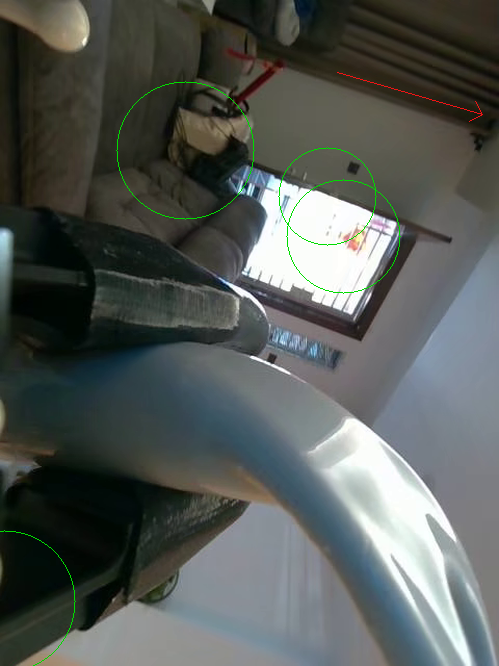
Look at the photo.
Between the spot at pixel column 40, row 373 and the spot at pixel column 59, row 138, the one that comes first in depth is the spot at pixel column 40, row 373.
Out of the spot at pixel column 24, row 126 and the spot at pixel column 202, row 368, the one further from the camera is the spot at pixel column 24, row 126.
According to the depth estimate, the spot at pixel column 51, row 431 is 6.1 centimeters from the camera.
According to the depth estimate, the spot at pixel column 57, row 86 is 81.6 centimeters from the camera.
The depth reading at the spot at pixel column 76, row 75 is 83.6 centimeters.
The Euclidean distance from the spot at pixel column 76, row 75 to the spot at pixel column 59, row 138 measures 12.5 centimeters.
